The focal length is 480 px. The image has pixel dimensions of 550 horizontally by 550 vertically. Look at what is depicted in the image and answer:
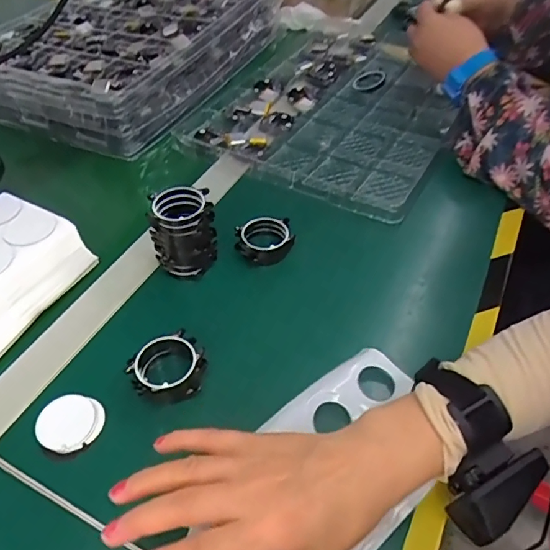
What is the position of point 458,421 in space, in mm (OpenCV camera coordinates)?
(108, 86, 284)

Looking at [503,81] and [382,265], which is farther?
[503,81]

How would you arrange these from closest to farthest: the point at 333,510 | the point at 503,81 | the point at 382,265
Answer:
the point at 333,510 < the point at 382,265 < the point at 503,81

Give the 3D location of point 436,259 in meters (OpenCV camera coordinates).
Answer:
(0.161, -0.015, 0.482)

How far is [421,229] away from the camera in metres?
0.50

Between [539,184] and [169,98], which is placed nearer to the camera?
[539,184]

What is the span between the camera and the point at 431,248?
1.606 feet

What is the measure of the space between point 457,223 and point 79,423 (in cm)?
41.3

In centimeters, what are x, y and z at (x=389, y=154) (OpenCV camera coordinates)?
(13.7, -14.4, 57.8)

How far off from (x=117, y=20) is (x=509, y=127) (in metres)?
0.57

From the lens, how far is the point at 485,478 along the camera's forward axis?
291 mm

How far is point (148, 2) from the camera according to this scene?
744 mm

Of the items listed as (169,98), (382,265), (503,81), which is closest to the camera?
(382,265)

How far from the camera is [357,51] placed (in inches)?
29.25

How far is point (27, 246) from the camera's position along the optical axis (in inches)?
16.21

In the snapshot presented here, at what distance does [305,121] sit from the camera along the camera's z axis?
24.92 inches

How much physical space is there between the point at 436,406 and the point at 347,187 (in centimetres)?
30.3

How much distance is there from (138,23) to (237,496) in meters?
0.68

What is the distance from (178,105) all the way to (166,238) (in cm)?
29.9

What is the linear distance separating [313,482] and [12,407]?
25.0cm

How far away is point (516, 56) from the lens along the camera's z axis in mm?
739

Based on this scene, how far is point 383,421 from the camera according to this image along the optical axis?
0.959 feet

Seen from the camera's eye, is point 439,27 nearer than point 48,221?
No
